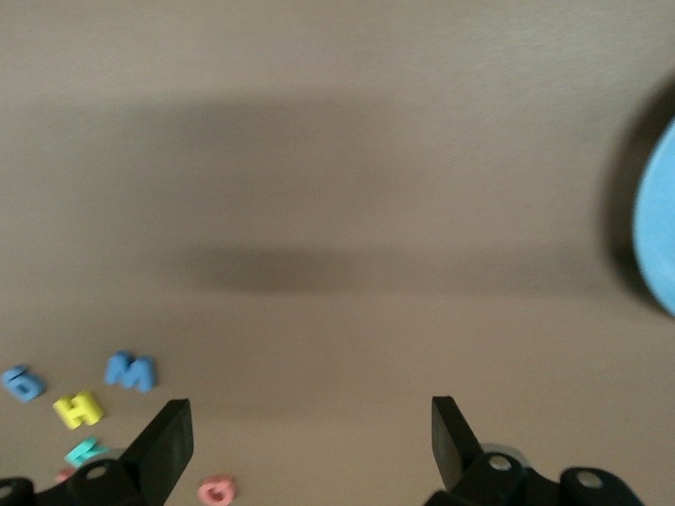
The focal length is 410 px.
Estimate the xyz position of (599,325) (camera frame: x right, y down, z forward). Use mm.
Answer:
(187, 51, 292)

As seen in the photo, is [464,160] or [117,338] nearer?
[464,160]

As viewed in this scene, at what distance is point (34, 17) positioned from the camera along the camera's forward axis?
0.834 ft

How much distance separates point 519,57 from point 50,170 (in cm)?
32.2

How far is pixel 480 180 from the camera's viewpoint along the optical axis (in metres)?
0.263

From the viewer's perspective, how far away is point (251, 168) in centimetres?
27.5

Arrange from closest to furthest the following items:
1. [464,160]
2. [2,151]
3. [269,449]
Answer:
[464,160]
[2,151]
[269,449]

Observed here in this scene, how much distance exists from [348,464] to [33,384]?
0.291 meters

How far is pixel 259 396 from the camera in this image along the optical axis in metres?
0.347

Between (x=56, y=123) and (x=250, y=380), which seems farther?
(x=250, y=380)

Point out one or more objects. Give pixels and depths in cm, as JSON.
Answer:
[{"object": "blue plate", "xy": [659, 232], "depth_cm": 25.1}]

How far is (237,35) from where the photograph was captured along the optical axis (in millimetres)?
246

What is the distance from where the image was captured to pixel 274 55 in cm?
24.8

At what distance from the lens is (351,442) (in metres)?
0.356

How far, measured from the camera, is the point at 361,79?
24.8 centimetres

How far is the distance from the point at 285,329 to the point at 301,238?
77 millimetres

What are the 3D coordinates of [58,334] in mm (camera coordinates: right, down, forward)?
(-239, 68, 343)

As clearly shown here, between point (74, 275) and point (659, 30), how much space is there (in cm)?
42.2
